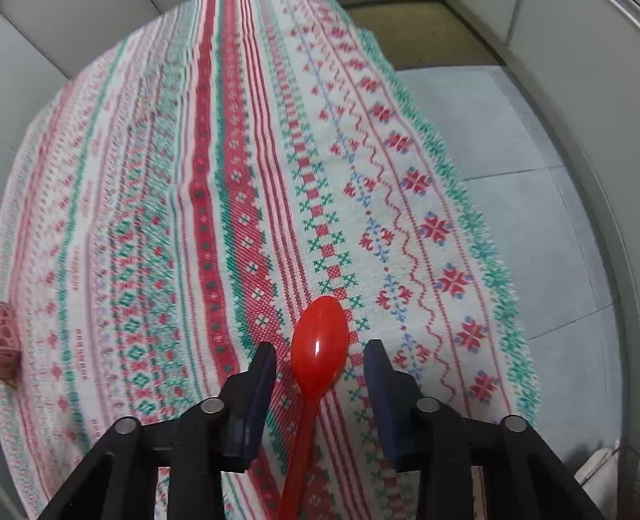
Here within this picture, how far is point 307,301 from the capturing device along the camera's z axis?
0.464ft

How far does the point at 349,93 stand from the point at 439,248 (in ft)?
0.40

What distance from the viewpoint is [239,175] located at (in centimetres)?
16.2

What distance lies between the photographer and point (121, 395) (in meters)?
0.14

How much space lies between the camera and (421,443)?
0.06 meters

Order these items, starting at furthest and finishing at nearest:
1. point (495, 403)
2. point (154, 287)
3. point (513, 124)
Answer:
point (513, 124) → point (154, 287) → point (495, 403)

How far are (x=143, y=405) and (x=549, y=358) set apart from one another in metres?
0.63

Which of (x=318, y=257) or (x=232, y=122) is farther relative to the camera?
(x=232, y=122)

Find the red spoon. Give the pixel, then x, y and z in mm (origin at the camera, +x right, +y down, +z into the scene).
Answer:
(317, 348), at (-1, 37, 121)

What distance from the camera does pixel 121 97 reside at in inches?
8.32

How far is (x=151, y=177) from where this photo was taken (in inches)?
6.85

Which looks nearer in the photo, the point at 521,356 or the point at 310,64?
the point at 521,356

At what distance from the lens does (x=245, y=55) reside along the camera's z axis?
0.616ft

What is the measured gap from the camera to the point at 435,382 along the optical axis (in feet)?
0.40

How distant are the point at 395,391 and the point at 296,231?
97mm

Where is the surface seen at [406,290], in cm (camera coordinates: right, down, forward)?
(4.3, 1.2, 13.2)

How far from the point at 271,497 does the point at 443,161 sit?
225mm

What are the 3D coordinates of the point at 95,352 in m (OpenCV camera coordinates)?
(-0.175, 0.068, 0.155)
